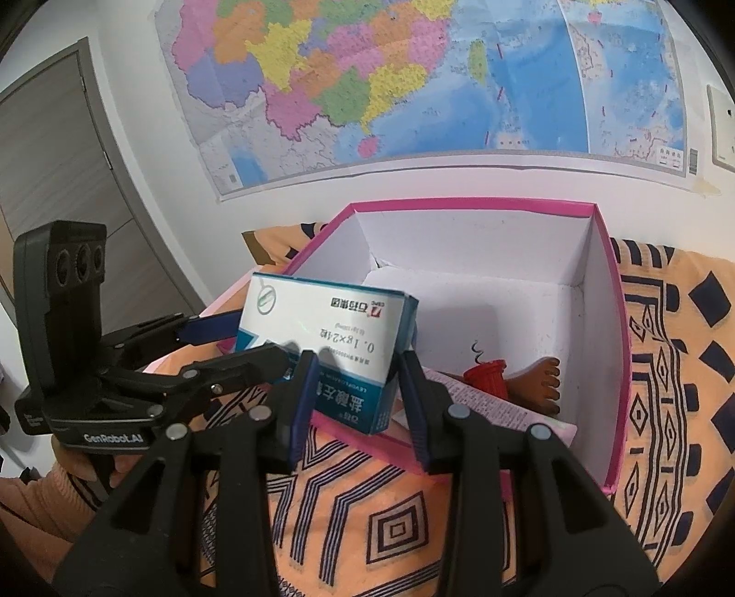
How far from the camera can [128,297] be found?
1031 millimetres

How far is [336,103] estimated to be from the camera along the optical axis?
12.71 inches

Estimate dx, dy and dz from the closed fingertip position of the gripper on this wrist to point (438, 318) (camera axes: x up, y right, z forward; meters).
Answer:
(0.003, 0.089, 0.171)

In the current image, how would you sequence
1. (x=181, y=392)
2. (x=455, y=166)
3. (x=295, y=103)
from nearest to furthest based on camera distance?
(x=181, y=392), (x=455, y=166), (x=295, y=103)

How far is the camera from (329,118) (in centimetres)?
34.6

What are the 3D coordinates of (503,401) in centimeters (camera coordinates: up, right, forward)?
(-7.7, 10.0, 16.2)

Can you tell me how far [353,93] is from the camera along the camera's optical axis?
301 millimetres

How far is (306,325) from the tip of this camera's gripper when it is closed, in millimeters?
36

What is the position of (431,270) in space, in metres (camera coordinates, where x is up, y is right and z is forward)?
(0.023, 0.098, 0.360)

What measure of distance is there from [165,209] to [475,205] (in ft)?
4.19

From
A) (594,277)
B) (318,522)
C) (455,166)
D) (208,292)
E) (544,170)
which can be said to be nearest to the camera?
(318,522)

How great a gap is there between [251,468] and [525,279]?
1.069 ft

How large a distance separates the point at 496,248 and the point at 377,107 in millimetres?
223

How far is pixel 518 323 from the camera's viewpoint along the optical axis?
10.02 inches

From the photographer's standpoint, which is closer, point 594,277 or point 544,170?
point 594,277

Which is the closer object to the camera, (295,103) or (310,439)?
(310,439)

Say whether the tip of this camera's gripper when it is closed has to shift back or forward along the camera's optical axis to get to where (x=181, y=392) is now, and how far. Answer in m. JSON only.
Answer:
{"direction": "back", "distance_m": 0.033}

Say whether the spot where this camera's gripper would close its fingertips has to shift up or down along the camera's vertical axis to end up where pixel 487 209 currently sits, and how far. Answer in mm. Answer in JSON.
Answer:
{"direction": "up", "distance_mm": 117}

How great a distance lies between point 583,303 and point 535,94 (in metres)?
0.22

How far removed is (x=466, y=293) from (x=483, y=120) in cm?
19.9

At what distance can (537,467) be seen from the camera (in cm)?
4.9

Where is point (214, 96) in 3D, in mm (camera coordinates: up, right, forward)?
(397, -293, 430)

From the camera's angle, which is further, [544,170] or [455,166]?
[455,166]

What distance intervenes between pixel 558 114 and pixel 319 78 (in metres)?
0.30

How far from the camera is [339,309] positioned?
13.5 centimetres

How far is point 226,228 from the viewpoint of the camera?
75.7cm

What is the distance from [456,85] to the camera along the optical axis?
230 millimetres
